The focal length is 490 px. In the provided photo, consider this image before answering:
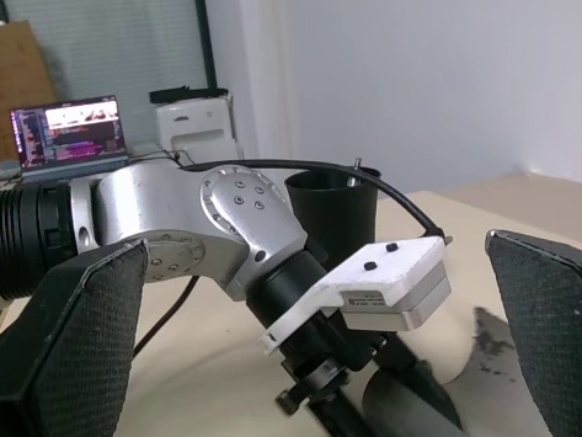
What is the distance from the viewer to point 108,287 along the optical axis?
0.079 meters

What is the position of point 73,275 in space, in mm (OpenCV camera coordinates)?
(-34, 9, 73)

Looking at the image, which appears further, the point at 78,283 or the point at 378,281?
the point at 378,281

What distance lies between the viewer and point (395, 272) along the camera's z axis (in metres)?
0.215

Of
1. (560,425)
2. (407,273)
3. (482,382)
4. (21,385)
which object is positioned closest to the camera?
(21,385)

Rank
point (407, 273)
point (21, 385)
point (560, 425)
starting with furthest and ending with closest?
point (407, 273)
point (560, 425)
point (21, 385)

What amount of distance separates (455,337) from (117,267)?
1.091 feet

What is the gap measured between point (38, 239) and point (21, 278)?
0.070 ft

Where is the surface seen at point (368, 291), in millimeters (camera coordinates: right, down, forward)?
(34, 32, 217)

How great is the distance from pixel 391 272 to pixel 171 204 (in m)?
0.117

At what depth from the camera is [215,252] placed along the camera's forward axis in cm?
26.3

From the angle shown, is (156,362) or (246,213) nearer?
(246,213)

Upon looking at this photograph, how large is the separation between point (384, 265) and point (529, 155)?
67.1 cm

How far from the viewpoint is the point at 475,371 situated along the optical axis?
324mm

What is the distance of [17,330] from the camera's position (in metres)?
0.062

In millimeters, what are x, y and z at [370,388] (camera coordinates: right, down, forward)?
(44, 95, 271)

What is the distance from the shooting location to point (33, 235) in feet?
0.757

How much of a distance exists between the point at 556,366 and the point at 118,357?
2.87 inches

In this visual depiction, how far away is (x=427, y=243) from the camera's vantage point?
23.2 cm

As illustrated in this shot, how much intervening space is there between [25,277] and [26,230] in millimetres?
23

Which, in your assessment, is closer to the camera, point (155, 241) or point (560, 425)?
point (560, 425)

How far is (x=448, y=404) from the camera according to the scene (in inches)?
10.49

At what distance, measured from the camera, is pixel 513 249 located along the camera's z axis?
0.094 meters
